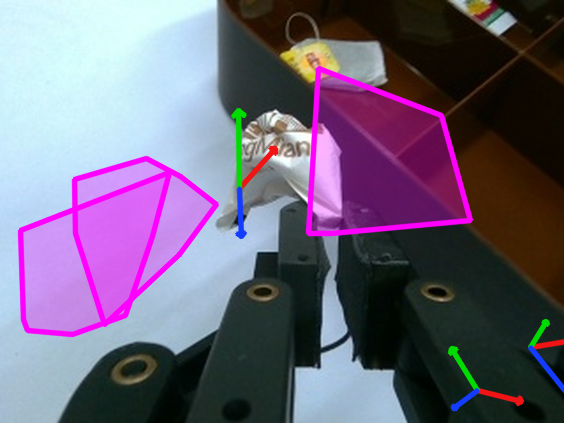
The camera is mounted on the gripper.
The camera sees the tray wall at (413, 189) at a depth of 14 cm.
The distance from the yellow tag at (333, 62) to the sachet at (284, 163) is 16 cm.
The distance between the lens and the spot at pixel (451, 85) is 24 cm.
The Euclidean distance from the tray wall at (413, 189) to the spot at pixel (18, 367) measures 16 cm.
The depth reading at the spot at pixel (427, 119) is 23 cm.
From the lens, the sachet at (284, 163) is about 10 cm away.
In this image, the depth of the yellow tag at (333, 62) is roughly 23 cm.
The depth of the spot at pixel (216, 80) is 23 cm.
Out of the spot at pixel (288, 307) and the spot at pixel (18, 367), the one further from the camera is the spot at pixel (18, 367).
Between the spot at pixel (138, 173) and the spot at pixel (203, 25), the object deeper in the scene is the spot at pixel (203, 25).
